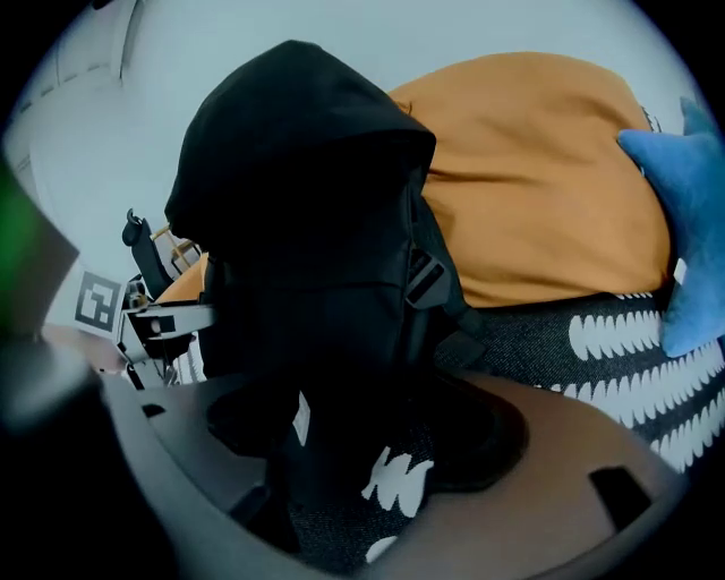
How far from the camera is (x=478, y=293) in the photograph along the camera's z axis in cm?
15.1

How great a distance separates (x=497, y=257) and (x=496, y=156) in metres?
0.12

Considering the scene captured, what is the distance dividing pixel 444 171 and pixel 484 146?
0.06 meters

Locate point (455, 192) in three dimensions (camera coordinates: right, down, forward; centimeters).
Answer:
(10.4, -10.4, 16.0)

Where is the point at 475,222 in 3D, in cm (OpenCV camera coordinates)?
(11.6, -6.5, 15.0)

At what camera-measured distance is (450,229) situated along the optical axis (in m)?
0.16

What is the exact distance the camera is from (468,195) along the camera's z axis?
0.505 ft

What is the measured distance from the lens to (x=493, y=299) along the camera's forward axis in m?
0.15

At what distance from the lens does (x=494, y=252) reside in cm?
14.3

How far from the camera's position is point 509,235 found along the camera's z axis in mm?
135

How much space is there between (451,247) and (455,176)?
0.09 m

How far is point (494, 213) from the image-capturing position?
14.1cm

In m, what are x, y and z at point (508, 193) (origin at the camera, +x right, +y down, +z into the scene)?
(0.154, -0.098, 0.134)

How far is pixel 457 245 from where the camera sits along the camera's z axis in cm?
15.7

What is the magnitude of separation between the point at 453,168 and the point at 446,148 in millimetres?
30

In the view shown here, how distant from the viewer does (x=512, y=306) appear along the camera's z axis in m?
0.14

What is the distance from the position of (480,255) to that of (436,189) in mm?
89
